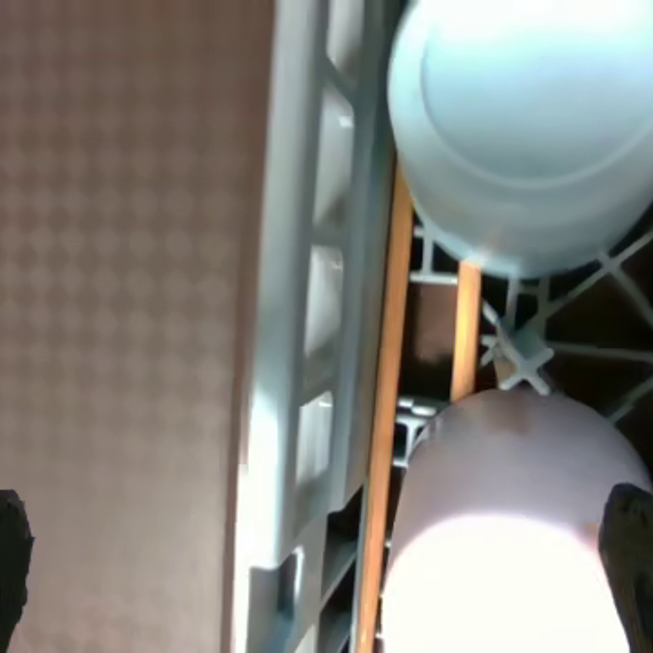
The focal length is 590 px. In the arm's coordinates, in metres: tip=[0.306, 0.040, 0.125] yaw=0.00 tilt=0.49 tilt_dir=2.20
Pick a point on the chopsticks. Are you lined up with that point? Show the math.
Chopsticks: at (389, 363)
Spot straight below the gripper: (403, 409)
Error right in the image: about -0.005 m
Error up in the image: about 0.017 m
Image right, in the arm's axes = (cos(yaw), sin(yaw)) = (cos(0.00), sin(0.00)) = (1.000, 0.000)
Image up, in the arm's axes = (-sin(yaw), cos(yaw)) = (0.000, 1.000)
Move = error right * image right + error up * image up = -0.005 * (1.000, 0.000) + 0.017 * (0.000, 1.000) = (-0.005, 0.017) m
Goal = tip + move = (0.306, 0.040) + (-0.005, 0.017) = (0.301, 0.057) m
Length of the move = sqrt((-0.005)^2 + 0.017^2) = 0.018 m
Lined up (within 0.02 m)? 0.018 < 0.02, so yes
